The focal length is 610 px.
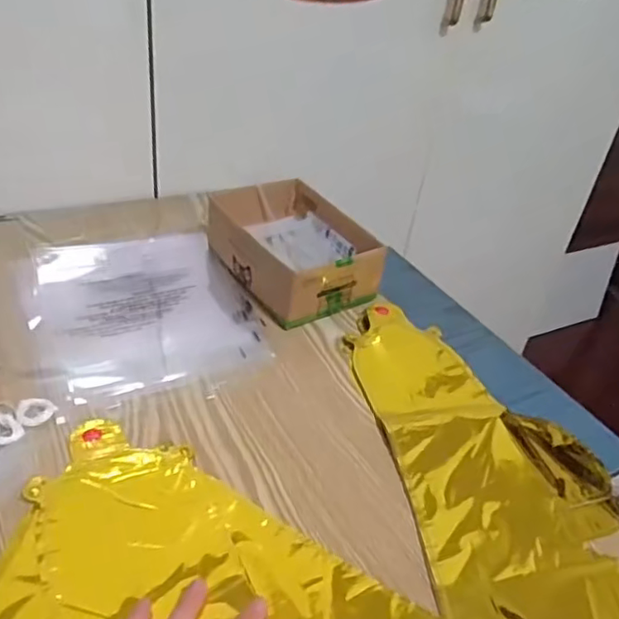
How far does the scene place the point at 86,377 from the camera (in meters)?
0.528

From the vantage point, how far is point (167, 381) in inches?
21.47

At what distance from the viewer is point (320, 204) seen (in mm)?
717

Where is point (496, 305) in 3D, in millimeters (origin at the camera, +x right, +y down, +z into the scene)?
(510, -10, 1647)

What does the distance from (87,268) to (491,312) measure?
4.084ft

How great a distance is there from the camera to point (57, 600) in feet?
1.227

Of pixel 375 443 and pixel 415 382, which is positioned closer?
pixel 375 443

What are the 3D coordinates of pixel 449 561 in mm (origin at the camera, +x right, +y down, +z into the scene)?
(99, 177, 426)

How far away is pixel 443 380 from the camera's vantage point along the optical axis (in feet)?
1.881

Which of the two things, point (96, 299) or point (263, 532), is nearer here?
point (263, 532)

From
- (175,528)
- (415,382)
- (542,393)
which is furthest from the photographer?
(542,393)

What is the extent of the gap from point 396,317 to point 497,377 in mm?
128

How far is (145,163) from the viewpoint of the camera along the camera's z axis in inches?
31.44

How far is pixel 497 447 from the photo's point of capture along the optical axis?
20.21 inches

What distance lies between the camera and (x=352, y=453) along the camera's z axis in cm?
49.9

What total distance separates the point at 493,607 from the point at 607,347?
1861mm

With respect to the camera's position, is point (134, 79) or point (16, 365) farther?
point (134, 79)

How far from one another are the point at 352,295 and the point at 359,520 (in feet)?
0.859

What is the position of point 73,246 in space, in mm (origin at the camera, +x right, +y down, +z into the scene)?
(-273, -73, 700)

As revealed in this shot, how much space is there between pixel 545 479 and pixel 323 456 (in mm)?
185

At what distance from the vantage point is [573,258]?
2041 millimetres

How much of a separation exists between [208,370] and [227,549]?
183 mm

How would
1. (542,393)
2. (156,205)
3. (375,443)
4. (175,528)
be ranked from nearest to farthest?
(175,528)
(375,443)
(542,393)
(156,205)
